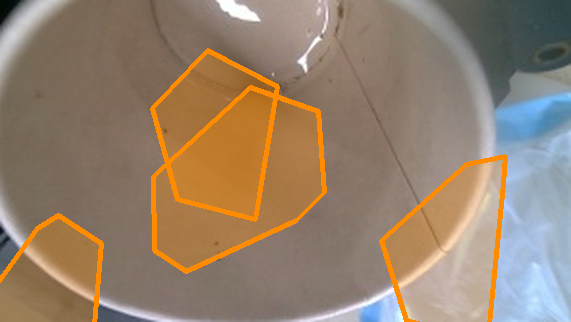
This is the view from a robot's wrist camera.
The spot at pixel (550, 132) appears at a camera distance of 208 millimetres.
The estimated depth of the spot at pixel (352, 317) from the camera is 531 millimetres.
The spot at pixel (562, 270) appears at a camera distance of 153 millimetres.
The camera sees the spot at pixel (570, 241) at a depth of 160 millimetres.
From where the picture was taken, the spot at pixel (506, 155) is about 196 millimetres away.
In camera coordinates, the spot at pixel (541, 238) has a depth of 164 millimetres.
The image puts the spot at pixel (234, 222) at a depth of 130 millimetres.
